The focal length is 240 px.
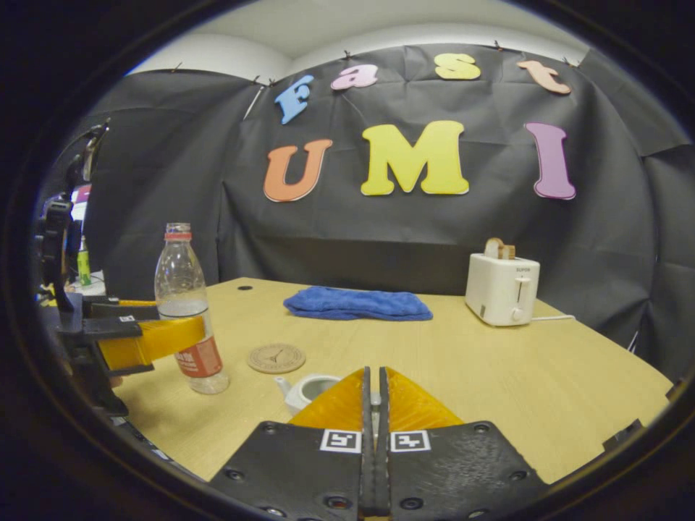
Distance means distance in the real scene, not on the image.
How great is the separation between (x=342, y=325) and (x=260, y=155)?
1.003m

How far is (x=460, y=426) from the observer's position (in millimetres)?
59

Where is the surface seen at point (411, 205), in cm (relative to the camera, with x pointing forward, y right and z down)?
(76.4, 21.0, -21.2)

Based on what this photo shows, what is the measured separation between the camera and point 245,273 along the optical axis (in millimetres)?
1122

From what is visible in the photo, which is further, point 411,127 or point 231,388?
point 411,127

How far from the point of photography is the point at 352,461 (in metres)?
0.047

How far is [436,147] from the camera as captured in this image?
69.8 centimetres

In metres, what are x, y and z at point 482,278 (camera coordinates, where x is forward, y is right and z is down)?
(0.532, 0.338, 0.046)

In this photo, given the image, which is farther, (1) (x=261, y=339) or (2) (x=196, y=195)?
(2) (x=196, y=195)

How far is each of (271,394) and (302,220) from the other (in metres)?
0.800

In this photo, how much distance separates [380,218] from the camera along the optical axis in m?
0.814

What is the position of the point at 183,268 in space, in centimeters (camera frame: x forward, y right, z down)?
(20.8, -17.3, 0.4)

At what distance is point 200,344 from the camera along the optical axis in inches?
8.46

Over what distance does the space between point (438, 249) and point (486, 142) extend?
0.464 meters

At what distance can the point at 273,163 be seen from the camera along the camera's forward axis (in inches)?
39.16

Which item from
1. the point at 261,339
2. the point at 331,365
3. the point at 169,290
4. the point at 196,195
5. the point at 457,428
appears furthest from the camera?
the point at 196,195

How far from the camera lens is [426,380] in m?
0.278

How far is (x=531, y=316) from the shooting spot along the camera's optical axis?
1.391ft

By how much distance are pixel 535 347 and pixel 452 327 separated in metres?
0.201

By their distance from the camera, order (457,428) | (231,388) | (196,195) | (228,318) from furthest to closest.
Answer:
(196,195), (228,318), (231,388), (457,428)

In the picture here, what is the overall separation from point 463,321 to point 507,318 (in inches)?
4.37

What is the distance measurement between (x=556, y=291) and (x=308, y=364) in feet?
2.577

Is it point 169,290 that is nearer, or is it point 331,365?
point 169,290
